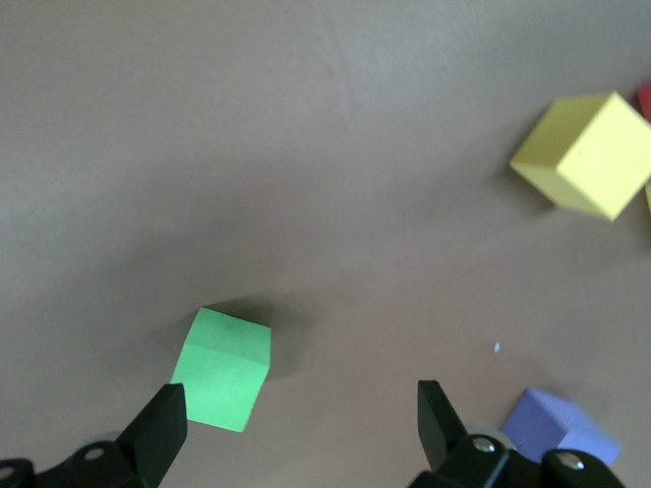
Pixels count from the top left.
Using the yellow block at 592,154 as the anchor, which vertical direction in the image is the purple block at 559,427? Answer up or down.
Answer: down
In this photo, is the yellow block at 592,154 on the right or the left side of the gripper?
Answer: right
left or right: which way should the purple block at 559,427 move to be centred horizontally in the shot?
Answer: left
